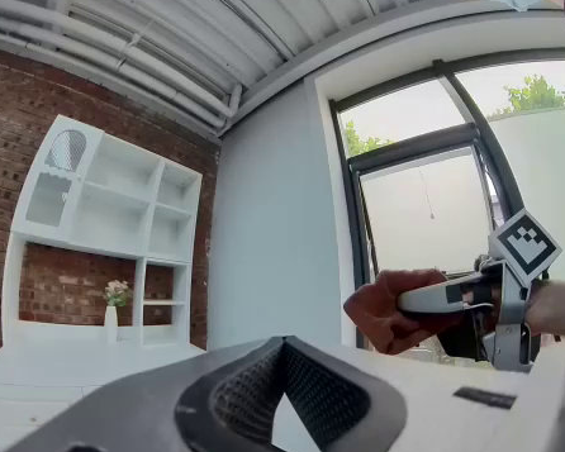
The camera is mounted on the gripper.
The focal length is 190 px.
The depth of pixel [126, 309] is 0.98 m.
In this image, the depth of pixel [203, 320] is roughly 1.42 m.
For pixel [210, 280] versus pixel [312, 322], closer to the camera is pixel [312, 322].
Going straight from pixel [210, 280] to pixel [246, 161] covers 1.07 m.
